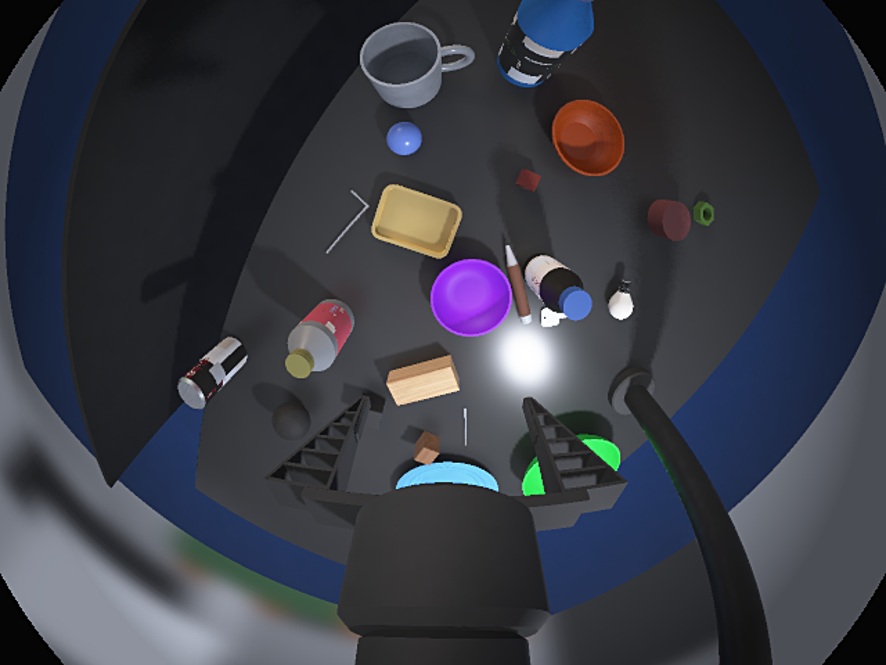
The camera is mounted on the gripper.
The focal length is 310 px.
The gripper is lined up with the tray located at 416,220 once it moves 0.038 m to the left and 0.076 m up.
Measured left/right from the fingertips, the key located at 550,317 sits 0.143 m to the right.
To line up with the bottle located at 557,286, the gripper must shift right.
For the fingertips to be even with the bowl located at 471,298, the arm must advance 0.239 m.
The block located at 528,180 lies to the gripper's right.
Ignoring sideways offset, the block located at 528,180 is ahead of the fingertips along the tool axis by 0.228 m.
